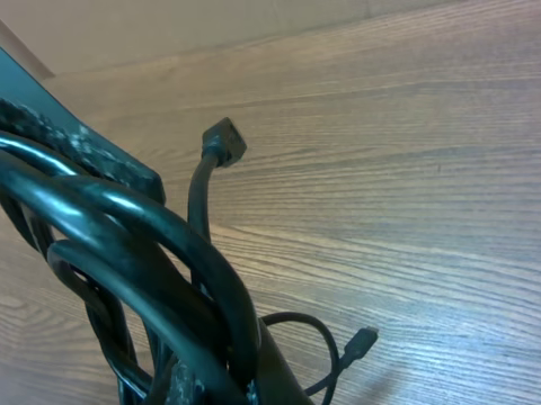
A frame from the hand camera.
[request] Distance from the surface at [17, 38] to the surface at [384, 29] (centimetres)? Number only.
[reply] 86.3
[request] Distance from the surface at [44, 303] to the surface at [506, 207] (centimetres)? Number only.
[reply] 57.4
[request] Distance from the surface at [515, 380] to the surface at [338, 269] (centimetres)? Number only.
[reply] 15.8
